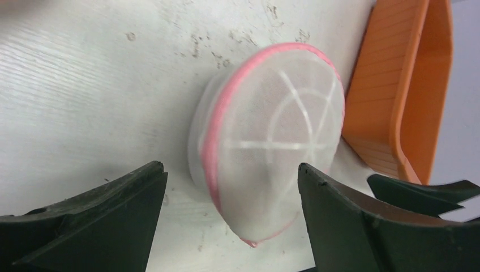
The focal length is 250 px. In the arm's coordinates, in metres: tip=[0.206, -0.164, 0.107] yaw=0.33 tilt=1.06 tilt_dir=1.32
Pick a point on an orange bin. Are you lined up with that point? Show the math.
Orange bin: at (397, 92)
Going straight down, the gripper lands at: (228, 166)
Offset right in the picture ~ 0.315 m
Offset up in the picture ~ 0.072 m
Picture right, in the arm's axes = (cos(yaw), sin(yaw)) = (cos(0.33), sin(0.33)) = (0.946, 0.324)
Picture up, in the arm's axes = (-sin(yaw), cos(yaw)) = (-0.324, 0.946)
Move = offset right * picture right + offset up * picture up = 0.315 * (0.946, 0.324) + 0.072 * (-0.324, 0.946) = (0.275, 0.170) m
Goal = tip + move = (0.206, -0.164) + (0.275, 0.170) = (0.481, 0.006) m
Distance to move = sqrt(0.275**2 + 0.170**2) = 0.323 m
Lined up (within 0.02 m)? 0.323 >= 0.02, so no
